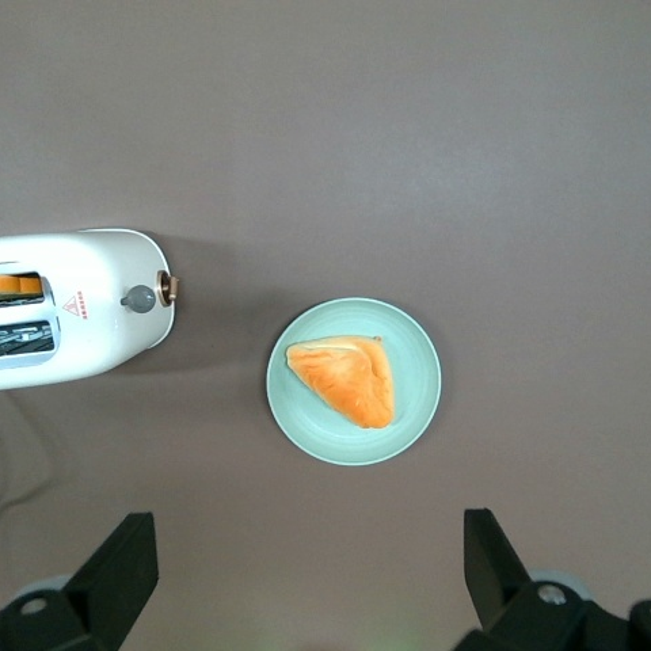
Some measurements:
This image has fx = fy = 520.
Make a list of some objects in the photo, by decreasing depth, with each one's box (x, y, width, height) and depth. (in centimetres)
- light green plate: [267, 298, 174, 167], 62.3 cm
- bread slice: [286, 335, 109, 94], 57.6 cm

